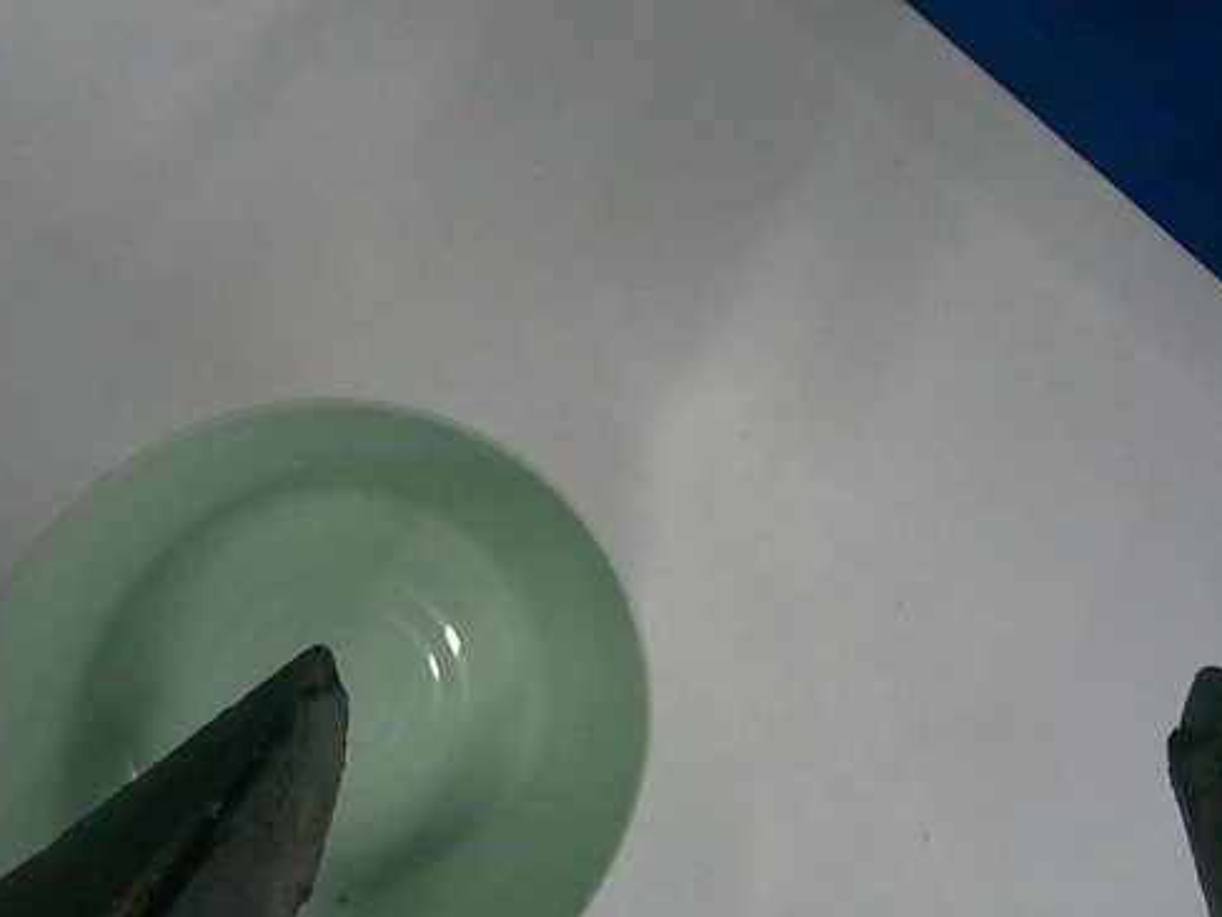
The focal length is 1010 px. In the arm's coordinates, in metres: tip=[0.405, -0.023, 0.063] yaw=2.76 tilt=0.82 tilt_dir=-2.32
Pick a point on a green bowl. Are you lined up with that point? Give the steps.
Green bowl: at (419, 705)
Where the gripper would land, going straight down: (493, 688)
Gap right in the picture ≈ -0.017 m
Gap up in the picture ≈ -0.004 m
Picture right, in the arm's axes = (cos(yaw), sin(yaw)) = (cos(2.76), sin(2.76)) = (-0.928, 0.372)
Picture up, in the arm's axes = (-sin(yaw), cos(yaw)) = (-0.372, -0.928)
Move = gap right × picture right + gap up × picture up = -0.017 × (-0.928, 0.372) + (-0.004) × (-0.372, -0.928) = (0.017, -0.003) m
Goal = tip + move = (0.405, -0.023) + (0.017, -0.003) = (0.422, -0.026) m
Distance to move = √(0.017² + (-0.003)²) = 0.017 m
Lined up (within 0.02 m)? 0.017 < 0.02, so yes
